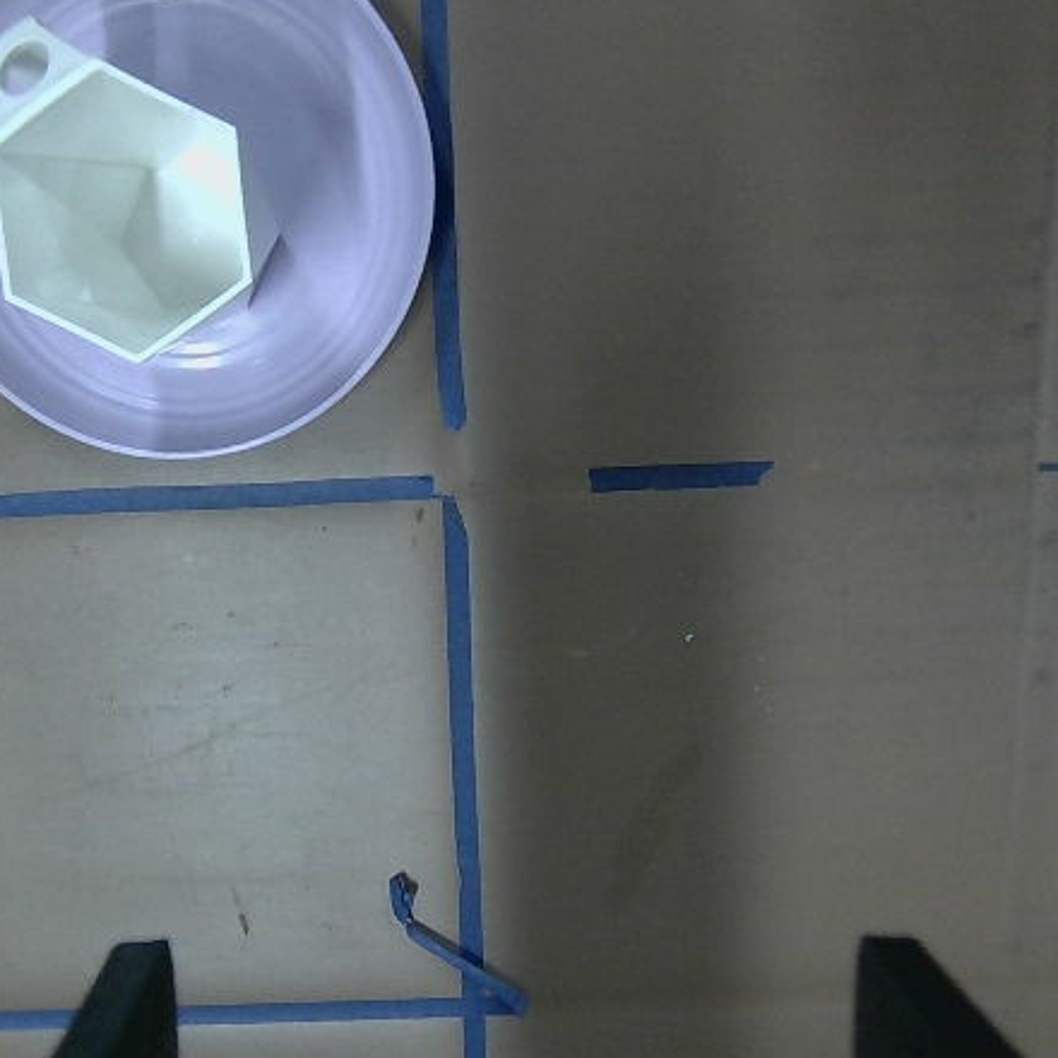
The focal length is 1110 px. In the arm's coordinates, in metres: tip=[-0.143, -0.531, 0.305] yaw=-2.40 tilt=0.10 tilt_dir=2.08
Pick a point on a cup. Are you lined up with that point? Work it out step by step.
Cup: pixel (114, 207)
Going straight down, the gripper lands at: (481, 539)
Gap right in the picture ≈ -0.142 m
Gap up in the picture ≈ 0.134 m
Picture right, in the arm's axes = (cos(yaw), sin(yaw)) = (cos(-2.40), sin(-2.40)) = (-0.737, -0.675)
Picture up, in the arm's axes = (-sin(yaw), cos(yaw)) = (0.675, -0.737)
Move = gap right × picture right + gap up × picture up = -0.142 × (-0.737, -0.675) + 0.134 × (0.675, -0.737) = (0.195, -0.003) m
New position = tip + move = (-0.143, -0.531) + (0.195, -0.003) = (0.052, -0.534) m
Distance to move = √(0.195² + (-0.003)²) = 0.195 m
Lined up (within 0.02 m)? 0.195 ≥ 0.02, so no
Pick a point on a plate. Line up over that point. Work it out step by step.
Plate: pixel (347, 330)
Going straight down, the gripper lands at: (481, 539)
Gap right in the picture ≈ -0.053 m
Gap up in the picture ≈ 0.086 m
Picture right, in the arm's axes = (cos(yaw), sin(yaw)) = (cos(-2.40), sin(-2.40)) = (-0.737, -0.675)
Picture up, in the arm's axes = (-sin(yaw), cos(yaw)) = (0.675, -0.737)
Move = gap right × picture right + gap up × picture up = -0.053 × (-0.737, -0.675) + 0.086 × (0.675, -0.737) = (0.097, -0.028) m
New position = tip + move = (-0.143, -0.531) + (0.097, -0.028) = (-0.046, -0.559) m
Distance to move = √(0.097² + (-0.028)²) = 0.101 m
Lined up before the move (within 0.02 m)? 0.101 ≥ 0.02, so no
